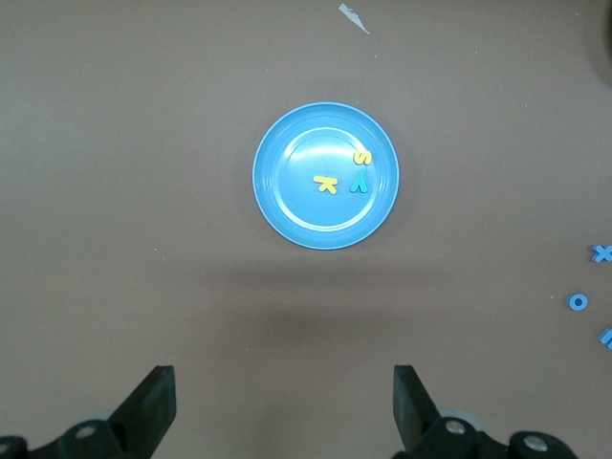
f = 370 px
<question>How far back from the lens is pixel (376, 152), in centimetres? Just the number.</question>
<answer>50.5</answer>
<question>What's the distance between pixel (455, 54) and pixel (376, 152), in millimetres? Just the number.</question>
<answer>169</answer>
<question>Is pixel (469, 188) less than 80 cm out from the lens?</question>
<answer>Yes.</answer>
